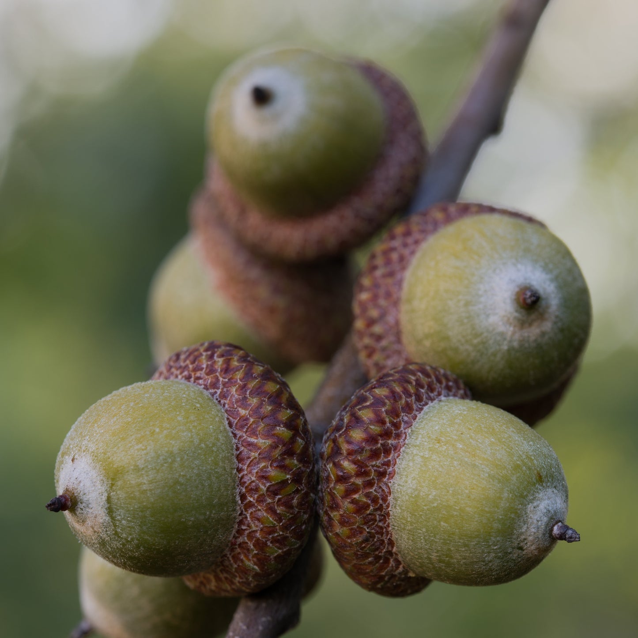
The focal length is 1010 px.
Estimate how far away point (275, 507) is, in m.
0.074
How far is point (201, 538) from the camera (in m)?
0.073
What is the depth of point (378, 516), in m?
0.074
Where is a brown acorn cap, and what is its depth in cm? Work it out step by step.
Pixel: (256, 466)
Opposite edges: (235, 347), (272, 583)
Apparent size = sqrt((272 - 235)^2 + (583 - 347)^2) = 239 px
Real size ≈ 1.8 cm
Distance from the camera = focal length * real size / apparent size = 1010 * 1.8 / 239 = 7.6 cm
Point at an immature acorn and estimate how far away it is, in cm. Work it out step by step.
Pixel: (194, 473)
Opposite edges: (56, 485), (312, 464)
Apparent size = sqrt((312 - 56)^2 + (485 - 464)^2) = 257 px
Real size ≈ 1.9 cm
Distance from the camera = focal length * real size / apparent size = 1010 * 1.9 / 257 = 7.5 cm
